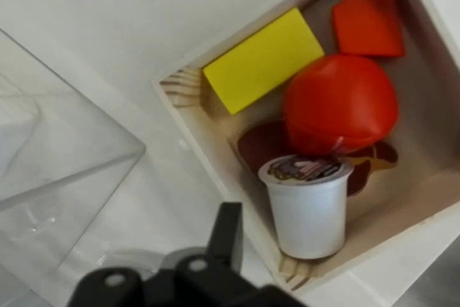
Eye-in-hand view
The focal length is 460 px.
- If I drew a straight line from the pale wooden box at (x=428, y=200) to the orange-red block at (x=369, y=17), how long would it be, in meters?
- 0.099 m
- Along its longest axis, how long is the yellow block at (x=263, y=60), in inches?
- 2.4 in
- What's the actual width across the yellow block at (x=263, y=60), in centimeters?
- 2.9 cm
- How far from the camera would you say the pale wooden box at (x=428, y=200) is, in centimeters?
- 24.4 cm
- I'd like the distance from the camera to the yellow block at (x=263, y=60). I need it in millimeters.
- 242 mm
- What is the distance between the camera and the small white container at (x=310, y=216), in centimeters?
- 23.0 cm
